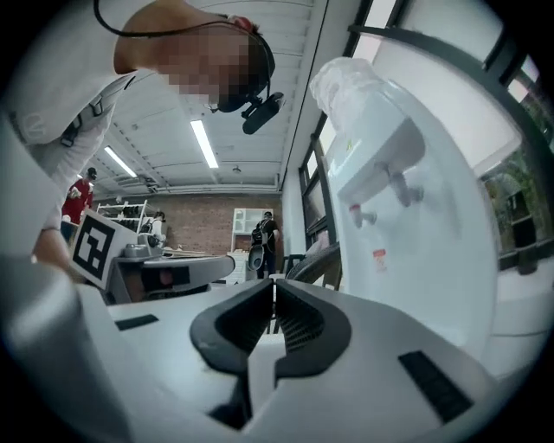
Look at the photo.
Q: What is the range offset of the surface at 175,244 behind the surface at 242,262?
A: 44 cm.
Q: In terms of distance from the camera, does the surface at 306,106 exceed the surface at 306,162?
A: No.
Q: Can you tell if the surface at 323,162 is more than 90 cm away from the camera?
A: Yes.
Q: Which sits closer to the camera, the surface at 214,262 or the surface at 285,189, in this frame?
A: The surface at 214,262.
